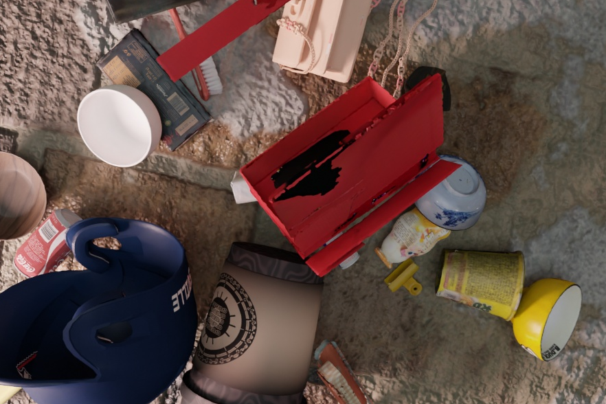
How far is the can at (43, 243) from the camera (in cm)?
85.4
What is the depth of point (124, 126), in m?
0.793
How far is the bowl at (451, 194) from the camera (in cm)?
84.3
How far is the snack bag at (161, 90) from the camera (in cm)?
84.0
